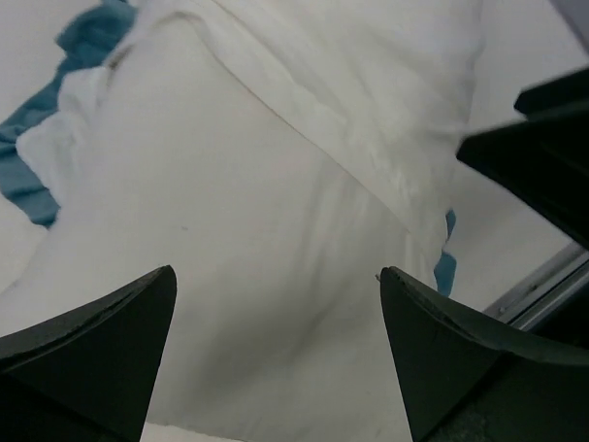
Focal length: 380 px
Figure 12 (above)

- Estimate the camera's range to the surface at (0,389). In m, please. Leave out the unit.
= 0.061
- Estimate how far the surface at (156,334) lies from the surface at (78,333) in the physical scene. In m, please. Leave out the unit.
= 0.046
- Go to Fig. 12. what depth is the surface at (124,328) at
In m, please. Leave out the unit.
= 0.105
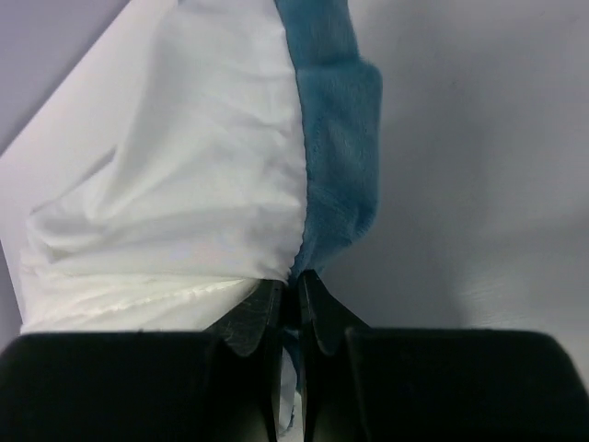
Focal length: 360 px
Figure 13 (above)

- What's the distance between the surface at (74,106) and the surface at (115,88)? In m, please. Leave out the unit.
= 0.117
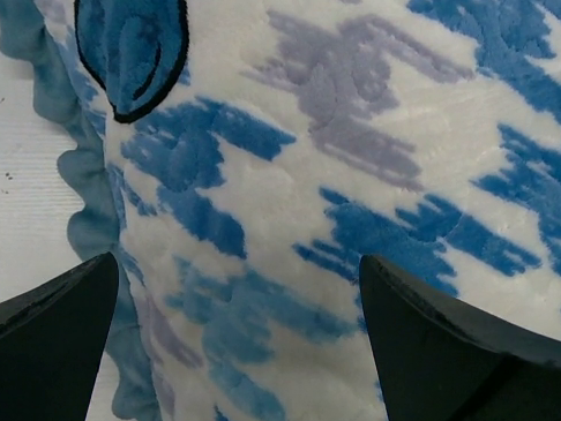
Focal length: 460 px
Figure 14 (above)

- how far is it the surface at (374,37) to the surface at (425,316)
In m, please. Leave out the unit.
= 0.112
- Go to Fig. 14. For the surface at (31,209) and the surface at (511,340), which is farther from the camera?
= surface at (31,209)
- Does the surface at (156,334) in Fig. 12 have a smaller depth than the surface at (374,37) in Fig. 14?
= Yes.
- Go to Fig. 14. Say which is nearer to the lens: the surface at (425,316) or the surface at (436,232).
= surface at (425,316)
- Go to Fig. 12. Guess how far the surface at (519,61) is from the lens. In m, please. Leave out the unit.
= 0.502
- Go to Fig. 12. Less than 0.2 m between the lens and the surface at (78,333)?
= Yes.
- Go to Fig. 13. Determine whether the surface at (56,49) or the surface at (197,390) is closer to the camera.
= surface at (197,390)
